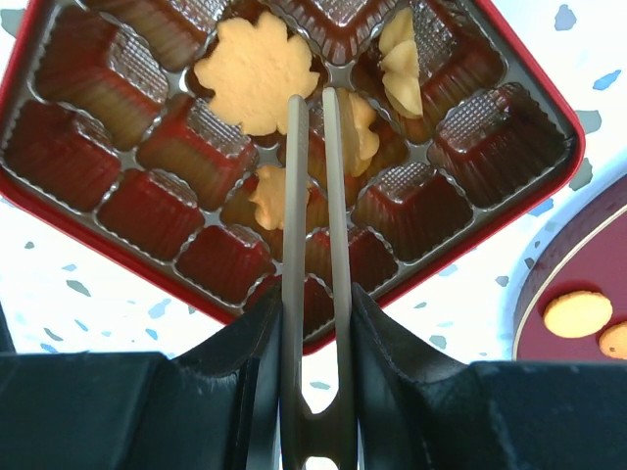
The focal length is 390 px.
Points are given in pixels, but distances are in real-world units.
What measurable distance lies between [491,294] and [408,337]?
0.649 ft

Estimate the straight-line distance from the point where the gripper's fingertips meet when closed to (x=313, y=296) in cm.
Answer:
6.5

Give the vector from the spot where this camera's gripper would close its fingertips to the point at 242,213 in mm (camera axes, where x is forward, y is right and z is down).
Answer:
(36, -37, -31)

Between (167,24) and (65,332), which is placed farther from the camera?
(65,332)

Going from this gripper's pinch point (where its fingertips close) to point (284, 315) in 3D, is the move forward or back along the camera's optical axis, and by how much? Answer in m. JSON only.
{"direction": "back", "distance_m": 0.037}

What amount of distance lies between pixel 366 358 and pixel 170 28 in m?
0.149

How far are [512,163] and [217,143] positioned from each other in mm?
143

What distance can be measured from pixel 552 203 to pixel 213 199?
0.187m

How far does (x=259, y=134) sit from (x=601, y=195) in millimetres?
190

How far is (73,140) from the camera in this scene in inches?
7.81

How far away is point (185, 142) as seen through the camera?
0.633 feet

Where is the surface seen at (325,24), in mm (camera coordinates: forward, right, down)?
(149, 2, -84)

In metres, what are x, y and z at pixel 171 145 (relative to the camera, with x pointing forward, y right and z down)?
(0.183, -0.071, -0.046)

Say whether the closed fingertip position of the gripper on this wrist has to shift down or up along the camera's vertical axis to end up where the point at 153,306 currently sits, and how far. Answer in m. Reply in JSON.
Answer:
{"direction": "down", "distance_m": 0.032}

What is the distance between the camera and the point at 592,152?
20.0 centimetres

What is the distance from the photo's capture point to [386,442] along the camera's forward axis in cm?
6.5

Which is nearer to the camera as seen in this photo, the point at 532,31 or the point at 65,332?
the point at 532,31

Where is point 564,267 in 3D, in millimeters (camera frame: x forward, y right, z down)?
(240, 153, 17)

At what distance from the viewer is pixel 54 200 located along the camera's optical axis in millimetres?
177

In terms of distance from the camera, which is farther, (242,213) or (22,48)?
(242,213)

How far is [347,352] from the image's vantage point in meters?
0.110

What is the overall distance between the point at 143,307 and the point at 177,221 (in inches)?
4.51

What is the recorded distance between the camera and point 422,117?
15.4cm

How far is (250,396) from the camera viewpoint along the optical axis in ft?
0.209

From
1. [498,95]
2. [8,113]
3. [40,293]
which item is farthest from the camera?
[40,293]

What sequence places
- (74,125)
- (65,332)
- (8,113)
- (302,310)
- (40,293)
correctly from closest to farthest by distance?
(302,310), (8,113), (74,125), (40,293), (65,332)

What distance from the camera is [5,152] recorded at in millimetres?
163
